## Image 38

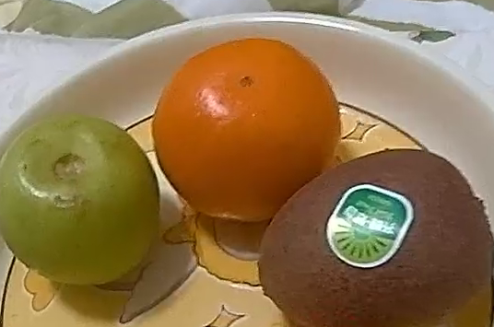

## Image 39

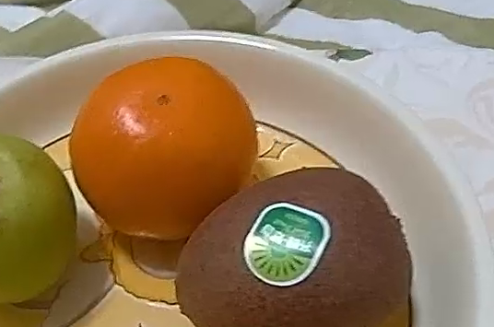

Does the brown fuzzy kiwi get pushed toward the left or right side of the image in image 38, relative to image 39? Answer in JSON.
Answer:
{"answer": "right"}
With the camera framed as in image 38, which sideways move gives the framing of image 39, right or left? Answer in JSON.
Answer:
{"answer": "right"}
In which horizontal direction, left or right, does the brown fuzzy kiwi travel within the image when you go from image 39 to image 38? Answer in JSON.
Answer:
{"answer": "right"}
